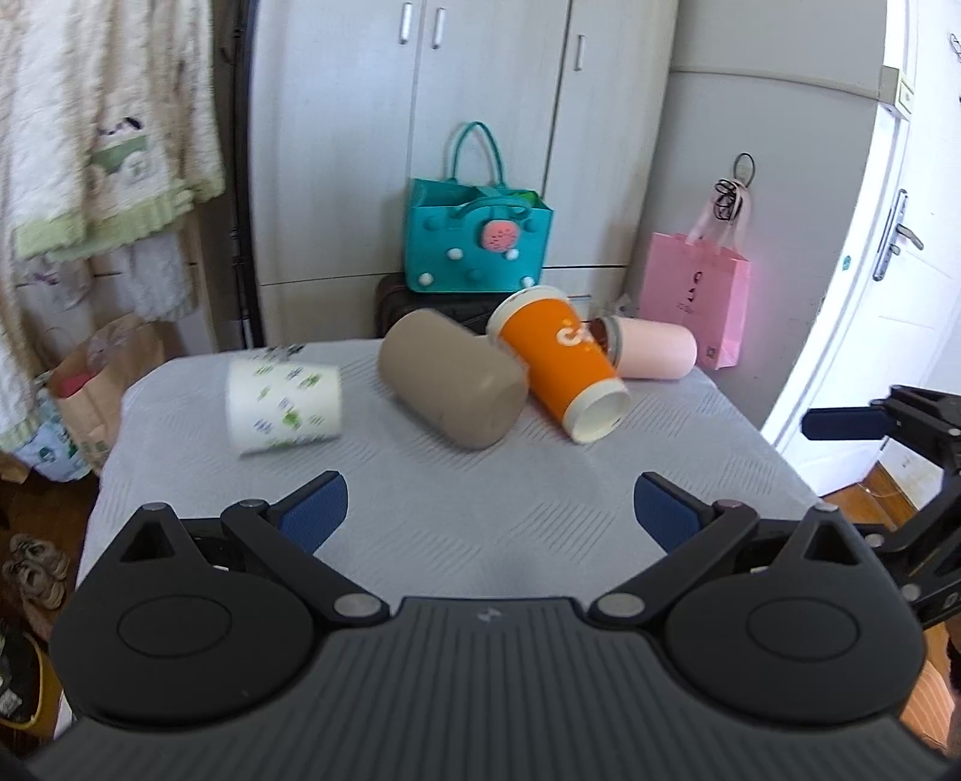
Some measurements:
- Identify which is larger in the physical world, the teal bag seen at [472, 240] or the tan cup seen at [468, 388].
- The teal bag.
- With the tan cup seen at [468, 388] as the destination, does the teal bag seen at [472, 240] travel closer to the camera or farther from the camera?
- Closer.
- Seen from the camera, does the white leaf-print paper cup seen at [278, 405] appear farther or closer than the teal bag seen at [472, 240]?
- Closer.
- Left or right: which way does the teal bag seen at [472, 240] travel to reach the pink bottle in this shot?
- Right.
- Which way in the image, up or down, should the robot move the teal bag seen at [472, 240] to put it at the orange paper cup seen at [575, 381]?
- Down.
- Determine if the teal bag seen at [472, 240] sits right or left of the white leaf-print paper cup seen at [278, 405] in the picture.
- Right.
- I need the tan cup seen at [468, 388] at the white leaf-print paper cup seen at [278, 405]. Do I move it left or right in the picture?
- Left.
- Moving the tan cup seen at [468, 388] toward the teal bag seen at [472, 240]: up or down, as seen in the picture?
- Up.
